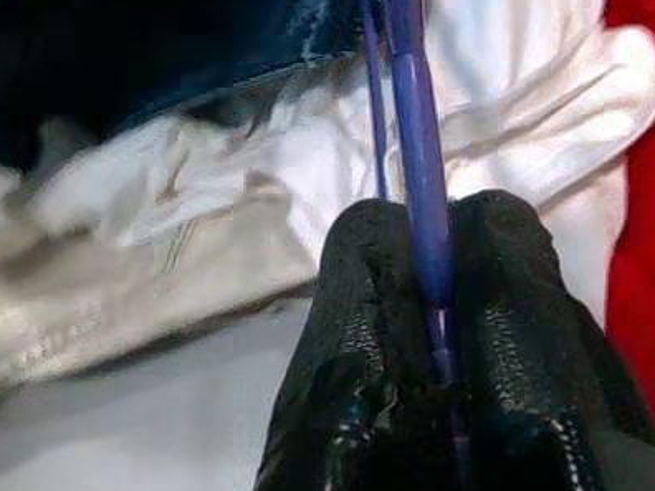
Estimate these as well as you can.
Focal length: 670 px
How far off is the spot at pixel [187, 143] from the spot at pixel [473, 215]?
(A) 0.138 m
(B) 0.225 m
(B) 0.225 m
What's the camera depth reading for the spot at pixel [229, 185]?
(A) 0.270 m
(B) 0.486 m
(A) 0.270 m
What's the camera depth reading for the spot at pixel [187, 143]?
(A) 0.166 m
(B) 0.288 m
(B) 0.288 m
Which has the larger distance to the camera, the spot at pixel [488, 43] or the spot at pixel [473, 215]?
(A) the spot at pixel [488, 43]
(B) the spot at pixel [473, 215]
(A) the spot at pixel [488, 43]
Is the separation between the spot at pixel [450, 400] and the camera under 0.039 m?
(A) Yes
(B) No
(B) No
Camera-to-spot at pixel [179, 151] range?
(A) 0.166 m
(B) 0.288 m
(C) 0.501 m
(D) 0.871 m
(B) 0.288 m
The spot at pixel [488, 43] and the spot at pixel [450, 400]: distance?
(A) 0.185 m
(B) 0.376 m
(A) 0.185 m
